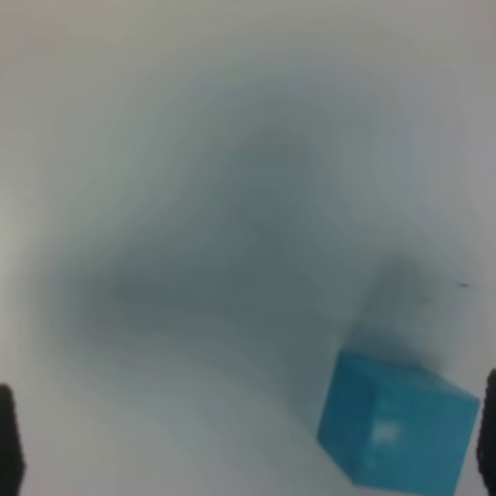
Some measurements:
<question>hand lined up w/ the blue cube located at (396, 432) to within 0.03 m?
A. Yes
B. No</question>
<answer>B.</answer>
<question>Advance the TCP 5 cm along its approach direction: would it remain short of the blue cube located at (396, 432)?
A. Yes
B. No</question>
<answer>A.</answer>
